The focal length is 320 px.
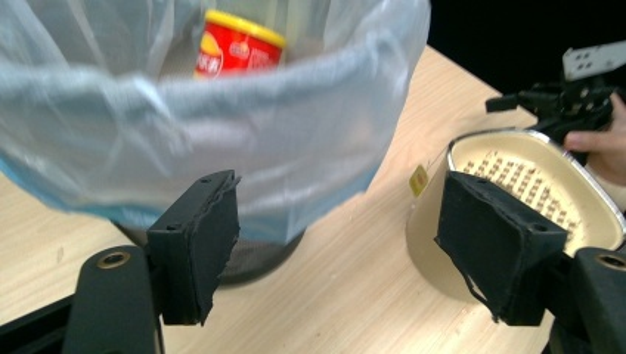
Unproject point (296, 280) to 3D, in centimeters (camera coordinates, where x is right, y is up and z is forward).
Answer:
(-1.8, -11.1, 34.4)

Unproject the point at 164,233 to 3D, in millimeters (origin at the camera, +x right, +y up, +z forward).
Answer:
(-31, -12, 67)

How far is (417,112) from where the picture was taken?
532 millimetres

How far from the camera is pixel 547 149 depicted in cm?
32.3

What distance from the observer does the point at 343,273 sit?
14.01 inches

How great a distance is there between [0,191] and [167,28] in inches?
11.16

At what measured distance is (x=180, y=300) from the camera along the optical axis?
2.80 inches

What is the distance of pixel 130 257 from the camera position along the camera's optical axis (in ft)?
0.220

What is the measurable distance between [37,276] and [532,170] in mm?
509

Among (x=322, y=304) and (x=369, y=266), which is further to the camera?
(x=369, y=266)

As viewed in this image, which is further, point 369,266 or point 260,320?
point 369,266

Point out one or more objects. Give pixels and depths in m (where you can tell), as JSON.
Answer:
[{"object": "bag", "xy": [222, 139]}, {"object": "can", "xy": [235, 44], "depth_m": 0.221}, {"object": "container", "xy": [516, 177], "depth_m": 0.326}]

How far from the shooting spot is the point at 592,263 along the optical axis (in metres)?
0.062

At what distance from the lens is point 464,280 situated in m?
0.321

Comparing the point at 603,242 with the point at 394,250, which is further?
the point at 394,250

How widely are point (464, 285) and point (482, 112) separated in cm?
35.0

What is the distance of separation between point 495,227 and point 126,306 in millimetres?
80

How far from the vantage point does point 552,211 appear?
11.96 inches
